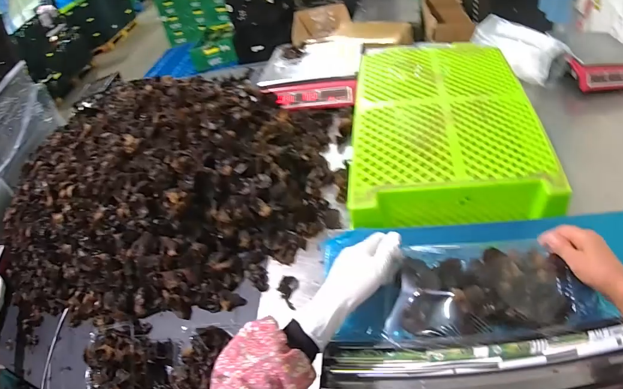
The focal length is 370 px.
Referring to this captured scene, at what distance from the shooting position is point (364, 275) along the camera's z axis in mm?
402

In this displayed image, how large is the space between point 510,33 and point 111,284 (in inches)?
50.46

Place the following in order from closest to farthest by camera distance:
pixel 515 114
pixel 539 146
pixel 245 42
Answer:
pixel 539 146
pixel 515 114
pixel 245 42

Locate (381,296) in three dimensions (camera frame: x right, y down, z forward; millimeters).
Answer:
(83, 124, 430)

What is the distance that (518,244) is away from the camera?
0.441 m

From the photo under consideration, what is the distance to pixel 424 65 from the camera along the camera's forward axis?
2.691 ft

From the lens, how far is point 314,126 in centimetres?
101.9

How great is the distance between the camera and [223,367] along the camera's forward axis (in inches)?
13.65

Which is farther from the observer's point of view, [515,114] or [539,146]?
[515,114]

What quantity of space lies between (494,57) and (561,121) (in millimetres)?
304

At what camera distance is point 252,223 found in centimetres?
76.7

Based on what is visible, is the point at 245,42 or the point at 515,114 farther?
the point at 245,42

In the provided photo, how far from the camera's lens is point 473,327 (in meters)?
0.381

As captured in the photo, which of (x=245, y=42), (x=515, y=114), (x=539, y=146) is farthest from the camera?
(x=245, y=42)

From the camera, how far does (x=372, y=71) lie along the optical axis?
84.1 centimetres

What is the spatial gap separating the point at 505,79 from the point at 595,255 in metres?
0.509

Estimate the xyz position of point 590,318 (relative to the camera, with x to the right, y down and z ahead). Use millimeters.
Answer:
(337, 158, 339)

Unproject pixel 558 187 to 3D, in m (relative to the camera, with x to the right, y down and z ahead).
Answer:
(0.393, -0.012, 0.497)

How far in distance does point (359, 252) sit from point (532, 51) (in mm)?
872

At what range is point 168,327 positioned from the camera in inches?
27.32

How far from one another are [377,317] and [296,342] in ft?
0.364

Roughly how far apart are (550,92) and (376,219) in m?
0.819
